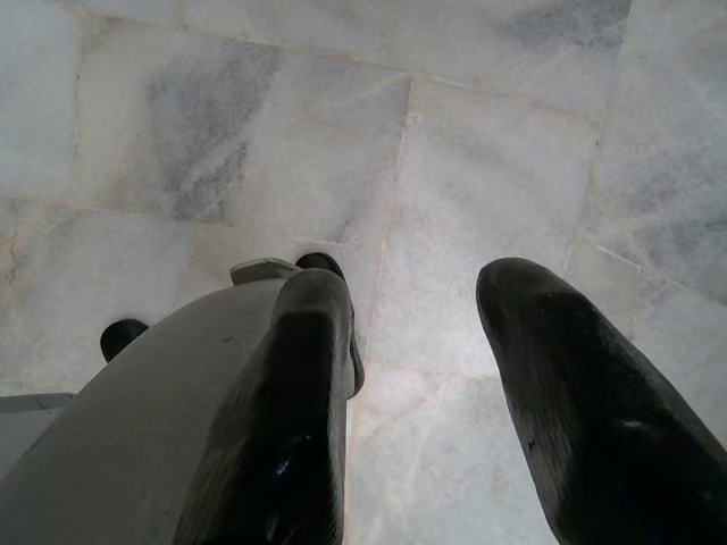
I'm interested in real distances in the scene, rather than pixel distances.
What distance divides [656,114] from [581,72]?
0.411 feet

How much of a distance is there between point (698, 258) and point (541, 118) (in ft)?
1.002

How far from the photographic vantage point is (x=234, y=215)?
0.611 metres

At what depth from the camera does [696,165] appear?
25.72 inches

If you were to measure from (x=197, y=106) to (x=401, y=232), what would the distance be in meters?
0.317

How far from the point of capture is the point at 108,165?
1.964 ft

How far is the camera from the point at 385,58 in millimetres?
614

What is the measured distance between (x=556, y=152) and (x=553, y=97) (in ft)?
0.252

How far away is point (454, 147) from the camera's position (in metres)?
0.626

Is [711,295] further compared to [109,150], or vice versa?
[711,295]

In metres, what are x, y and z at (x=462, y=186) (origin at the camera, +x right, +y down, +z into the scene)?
(0.136, -0.111, 0.628)

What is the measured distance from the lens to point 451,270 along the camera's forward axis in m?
0.631

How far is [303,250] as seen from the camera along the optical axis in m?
0.617

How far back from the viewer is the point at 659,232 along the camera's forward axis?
65.3 cm

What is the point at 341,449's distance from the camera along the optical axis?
7.0 cm

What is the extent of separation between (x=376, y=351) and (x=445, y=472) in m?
0.198

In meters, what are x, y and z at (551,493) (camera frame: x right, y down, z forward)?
(0.029, 0.035, 0.070)

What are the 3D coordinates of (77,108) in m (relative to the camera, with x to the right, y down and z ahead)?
(-0.371, -0.207, 0.593)

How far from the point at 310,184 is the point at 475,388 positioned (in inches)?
14.19
